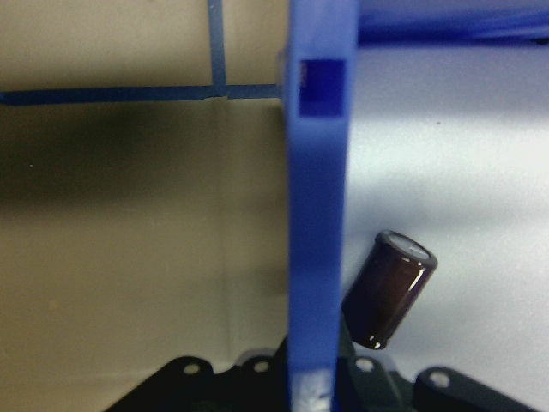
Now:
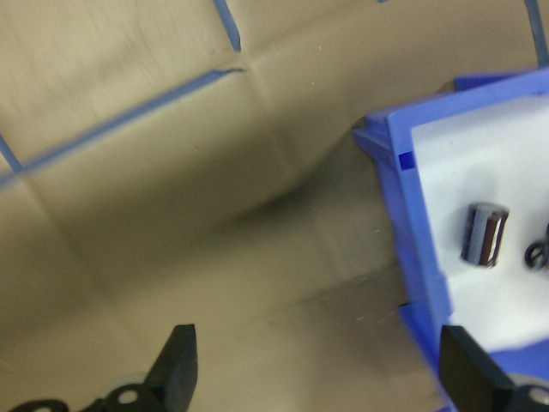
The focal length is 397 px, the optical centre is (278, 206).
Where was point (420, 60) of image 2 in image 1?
out of view
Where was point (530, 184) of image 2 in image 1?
out of view
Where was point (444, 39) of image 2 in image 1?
out of view
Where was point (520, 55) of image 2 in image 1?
out of view
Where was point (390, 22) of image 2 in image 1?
out of view
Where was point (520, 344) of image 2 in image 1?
out of view
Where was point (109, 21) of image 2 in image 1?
out of view
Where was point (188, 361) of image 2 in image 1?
on the gripper
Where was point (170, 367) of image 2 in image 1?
on the gripper
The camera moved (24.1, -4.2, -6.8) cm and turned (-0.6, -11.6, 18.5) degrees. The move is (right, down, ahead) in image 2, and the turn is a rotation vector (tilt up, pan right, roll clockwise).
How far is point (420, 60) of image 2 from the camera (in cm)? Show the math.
Same point in image 1: out of view, so can't triangulate
Estimated depth ≈ 34.1 cm
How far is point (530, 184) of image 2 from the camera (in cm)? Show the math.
Same point in image 1: out of view, so can't triangulate
Estimated depth ≈ 36.1 cm
